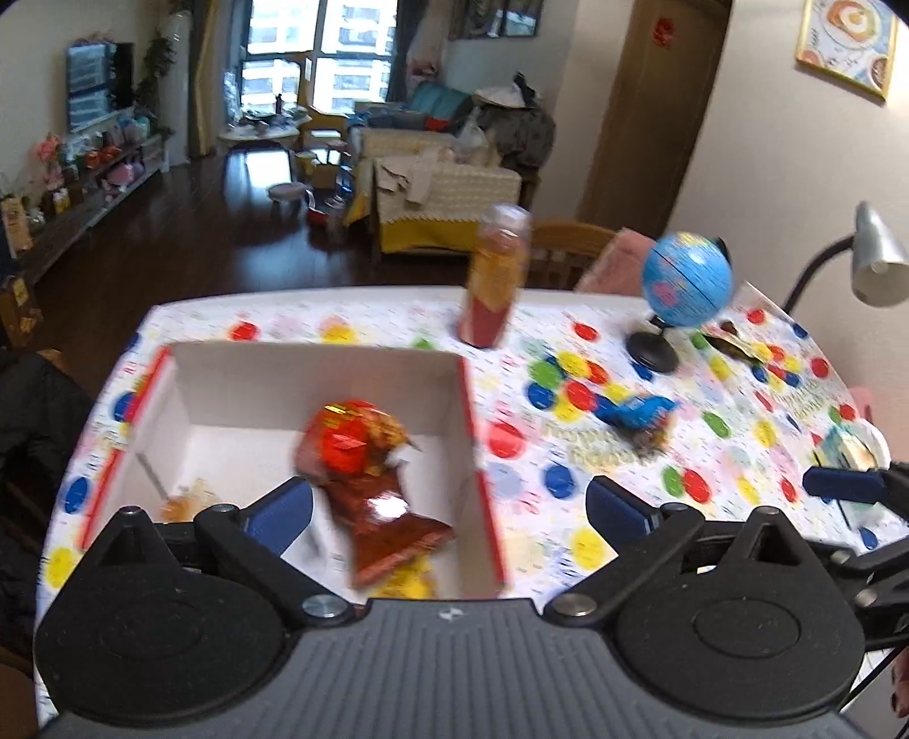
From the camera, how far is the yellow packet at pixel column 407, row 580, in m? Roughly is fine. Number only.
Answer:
0.29
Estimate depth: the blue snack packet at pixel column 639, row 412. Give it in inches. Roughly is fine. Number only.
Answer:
18
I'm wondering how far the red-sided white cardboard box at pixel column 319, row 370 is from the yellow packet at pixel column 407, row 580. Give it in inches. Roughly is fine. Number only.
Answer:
8
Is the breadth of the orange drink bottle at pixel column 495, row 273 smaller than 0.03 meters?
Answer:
No
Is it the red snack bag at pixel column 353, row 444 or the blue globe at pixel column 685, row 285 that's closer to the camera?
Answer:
red snack bag
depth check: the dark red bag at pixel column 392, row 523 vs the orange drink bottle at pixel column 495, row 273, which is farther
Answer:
orange drink bottle
